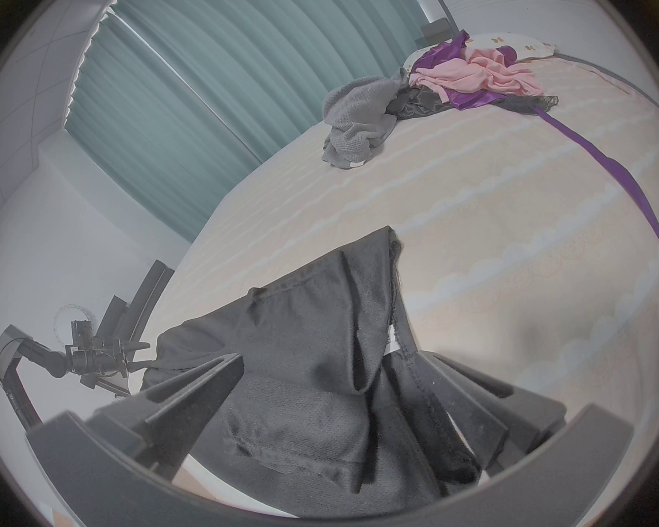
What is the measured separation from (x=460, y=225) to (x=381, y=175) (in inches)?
5.83

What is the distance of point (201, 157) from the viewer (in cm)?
140.5

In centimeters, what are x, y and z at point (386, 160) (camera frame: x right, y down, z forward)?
(9.0, -16.2, 26.9)

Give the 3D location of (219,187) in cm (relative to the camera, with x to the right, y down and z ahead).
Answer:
(-111.1, -77.0, 166.4)

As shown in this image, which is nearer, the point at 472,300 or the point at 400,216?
the point at 472,300

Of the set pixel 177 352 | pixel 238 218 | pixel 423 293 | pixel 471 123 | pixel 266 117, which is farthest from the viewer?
pixel 266 117

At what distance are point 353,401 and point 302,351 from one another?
2.48 inches

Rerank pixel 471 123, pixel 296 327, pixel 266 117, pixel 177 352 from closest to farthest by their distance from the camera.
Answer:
pixel 296 327 < pixel 471 123 < pixel 177 352 < pixel 266 117

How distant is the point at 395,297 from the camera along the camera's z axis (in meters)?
0.140

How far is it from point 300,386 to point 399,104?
512mm

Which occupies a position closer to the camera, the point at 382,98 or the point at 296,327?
the point at 296,327

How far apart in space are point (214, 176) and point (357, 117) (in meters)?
1.833

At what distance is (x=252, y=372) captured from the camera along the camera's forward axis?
0.166m

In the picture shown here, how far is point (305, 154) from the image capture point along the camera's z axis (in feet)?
1.815

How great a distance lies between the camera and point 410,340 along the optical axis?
114 mm

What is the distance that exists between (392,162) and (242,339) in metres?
0.317

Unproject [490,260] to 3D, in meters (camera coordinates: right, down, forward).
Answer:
(0.116, -0.002, 0.112)

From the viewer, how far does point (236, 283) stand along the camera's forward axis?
0.305 meters

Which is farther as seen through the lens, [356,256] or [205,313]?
[205,313]

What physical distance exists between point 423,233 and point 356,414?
0.496 feet

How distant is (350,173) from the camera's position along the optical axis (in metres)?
0.304

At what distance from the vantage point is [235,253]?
39.0 centimetres

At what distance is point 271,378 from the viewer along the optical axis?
15.0 centimetres
